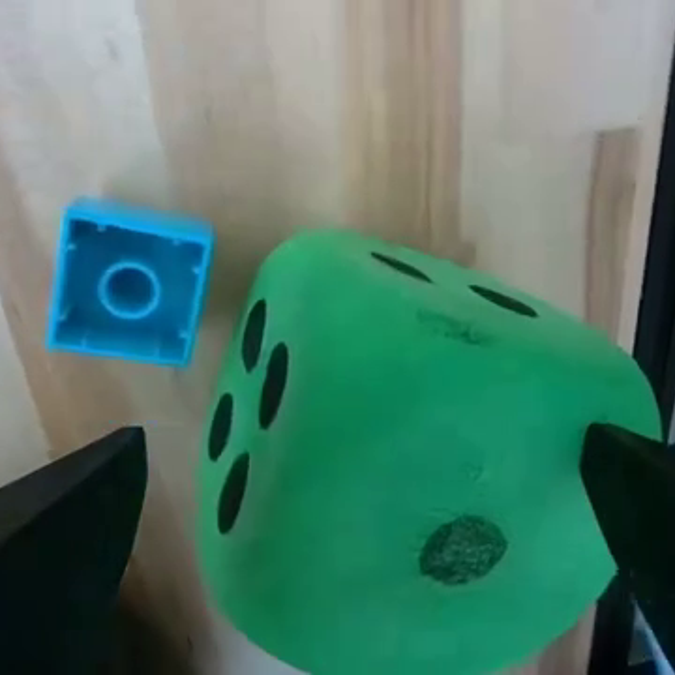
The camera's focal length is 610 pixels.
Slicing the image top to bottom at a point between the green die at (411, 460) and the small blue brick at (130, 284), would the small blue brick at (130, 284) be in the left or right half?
Left.
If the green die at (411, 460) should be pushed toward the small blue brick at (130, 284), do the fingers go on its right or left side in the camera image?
Right.
